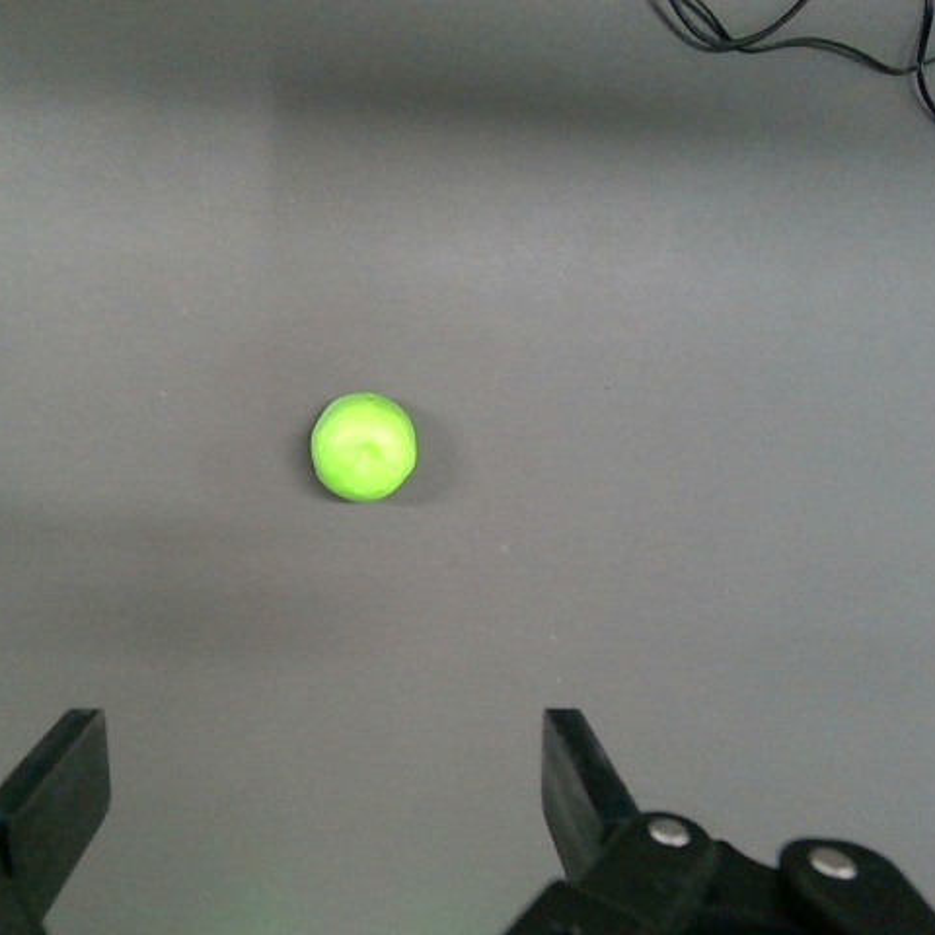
To pick up the apple at (363, 448), how wide is it across?
=> ~0.076 meters
What distance is the apple at (363, 448) from the camera at?
=> ~0.514 meters
